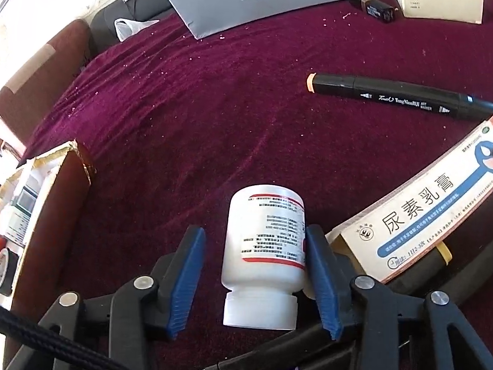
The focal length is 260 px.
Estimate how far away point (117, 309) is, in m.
0.062
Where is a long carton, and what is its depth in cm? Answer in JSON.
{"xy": [433, 211], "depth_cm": 9.2}
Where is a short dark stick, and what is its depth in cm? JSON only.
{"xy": [373, 8], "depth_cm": 22.1}
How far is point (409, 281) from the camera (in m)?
0.083
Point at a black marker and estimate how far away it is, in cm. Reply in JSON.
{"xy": [403, 98], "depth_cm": 14.4}
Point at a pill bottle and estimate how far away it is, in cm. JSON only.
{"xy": [264, 254], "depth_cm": 9.5}
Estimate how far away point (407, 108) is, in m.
0.149
